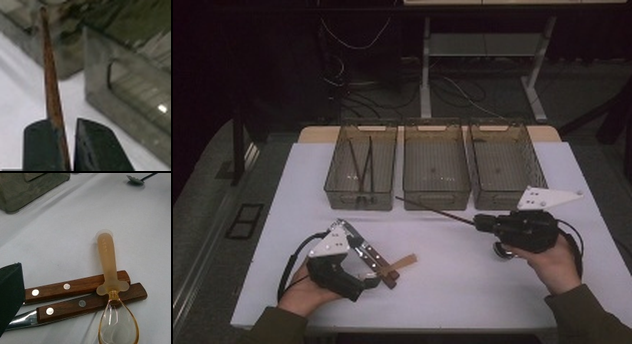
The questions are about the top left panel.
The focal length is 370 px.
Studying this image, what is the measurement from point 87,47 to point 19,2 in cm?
9.3

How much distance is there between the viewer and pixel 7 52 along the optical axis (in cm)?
38.5

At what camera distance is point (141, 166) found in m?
0.267

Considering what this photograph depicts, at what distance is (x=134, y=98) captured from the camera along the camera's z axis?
0.266 metres

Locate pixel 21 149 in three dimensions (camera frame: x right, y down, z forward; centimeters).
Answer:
(-5.0, 4.9, 28.1)

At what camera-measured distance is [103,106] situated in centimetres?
30.0

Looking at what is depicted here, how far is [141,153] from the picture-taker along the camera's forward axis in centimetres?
27.6

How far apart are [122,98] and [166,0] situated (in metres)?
0.109

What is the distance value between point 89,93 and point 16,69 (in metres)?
0.091

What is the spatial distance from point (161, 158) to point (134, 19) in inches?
4.61

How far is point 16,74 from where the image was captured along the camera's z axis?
0.355 m

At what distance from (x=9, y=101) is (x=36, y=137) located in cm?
24.3

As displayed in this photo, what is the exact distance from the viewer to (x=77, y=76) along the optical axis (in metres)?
0.349

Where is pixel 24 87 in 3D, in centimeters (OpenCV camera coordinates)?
(-5.6, 0.2, 33.9)

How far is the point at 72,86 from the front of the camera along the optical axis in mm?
338

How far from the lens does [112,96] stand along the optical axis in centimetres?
28.5

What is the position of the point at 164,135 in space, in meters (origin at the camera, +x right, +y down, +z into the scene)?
(0.051, 0.034, 0.253)
